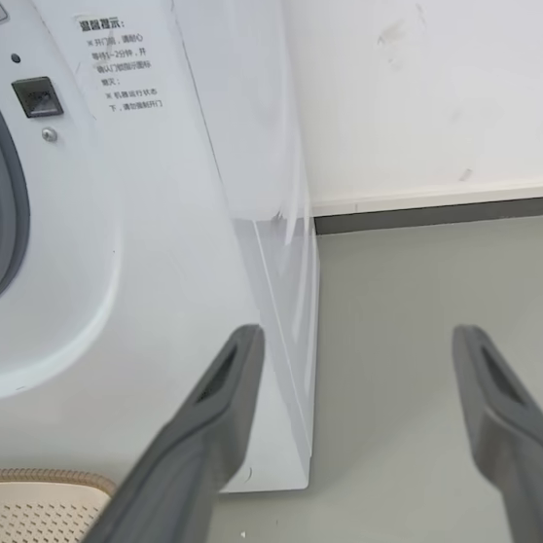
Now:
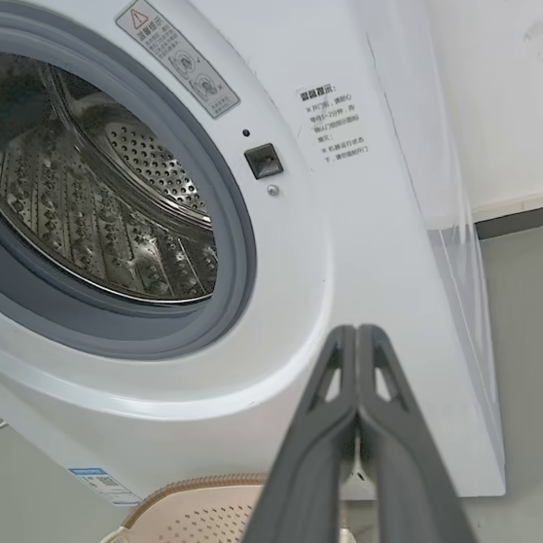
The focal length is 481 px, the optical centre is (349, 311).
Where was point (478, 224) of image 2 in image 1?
[315, 219]
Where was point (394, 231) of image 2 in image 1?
[192, 203]
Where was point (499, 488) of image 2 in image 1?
[301, 482]
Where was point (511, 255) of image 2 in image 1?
[344, 254]
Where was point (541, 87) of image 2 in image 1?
[387, 93]
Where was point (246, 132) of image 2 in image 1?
[16, 58]
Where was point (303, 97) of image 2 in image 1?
[83, 27]
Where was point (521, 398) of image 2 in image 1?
[337, 392]
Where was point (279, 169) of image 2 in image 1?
[58, 111]
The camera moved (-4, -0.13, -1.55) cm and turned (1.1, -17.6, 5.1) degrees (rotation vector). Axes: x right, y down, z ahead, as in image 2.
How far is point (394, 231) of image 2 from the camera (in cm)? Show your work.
Same point in image 1: (192, 203)
Lens distortion: small
With the camera's turn undone = (192, 203) rotated by (-1.1, 17.6, -5.1) degrees = (337, 225)
Disparity in x = 337 - 394 = -57 px
Pixels from centre = 337 - 349 = -12 px
Depth = (focal length * move right - pixels from centre * move ahead) / disparity = (481 * (-4) - (-12) * (-1.55)) / (-57) = (-1924 - 18.6) / (-57) = -1942.6 / (-57) = 34.1 cm
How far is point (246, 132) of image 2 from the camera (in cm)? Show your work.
Same point in image 1: (16, 58)
Lens distortion: too large to triangulate
Depth ≈ 33.2 cm
